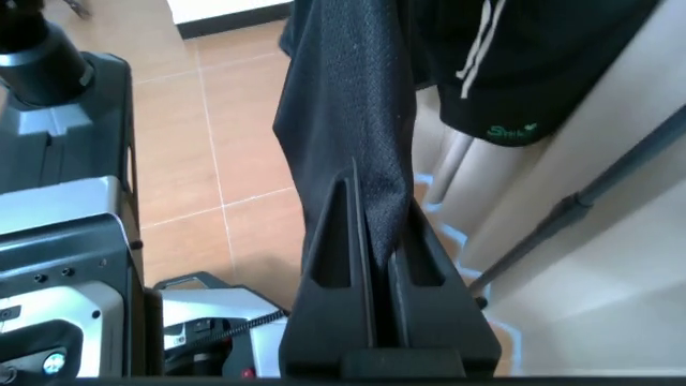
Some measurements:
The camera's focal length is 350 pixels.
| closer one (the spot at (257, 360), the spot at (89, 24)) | The spot at (257, 360) |
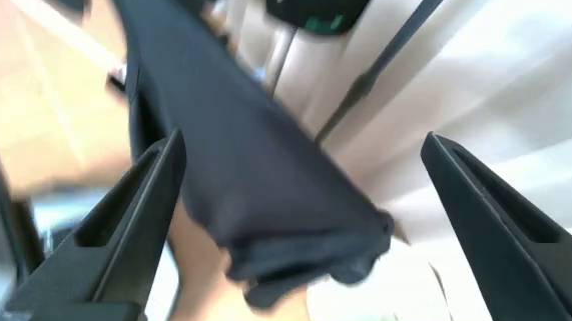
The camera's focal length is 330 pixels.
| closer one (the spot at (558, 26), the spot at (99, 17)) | The spot at (558, 26) |
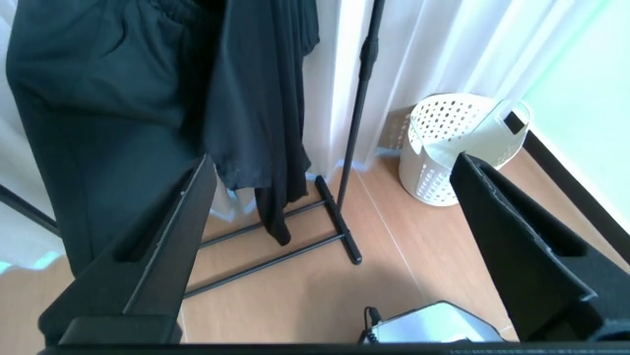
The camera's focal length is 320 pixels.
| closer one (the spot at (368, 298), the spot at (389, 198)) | The spot at (368, 298) |
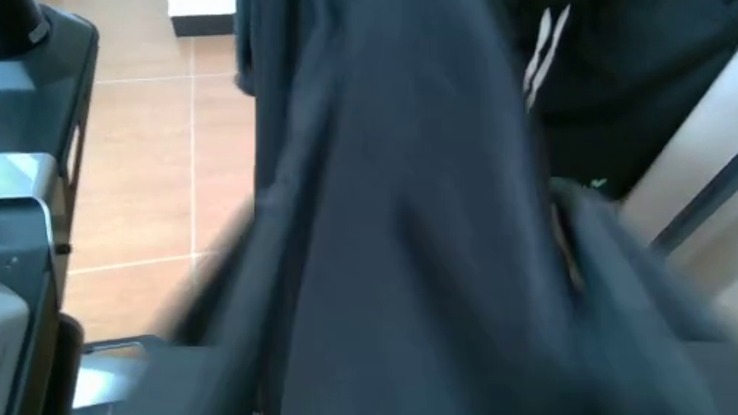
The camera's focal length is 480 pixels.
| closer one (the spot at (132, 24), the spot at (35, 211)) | The spot at (35, 211) |
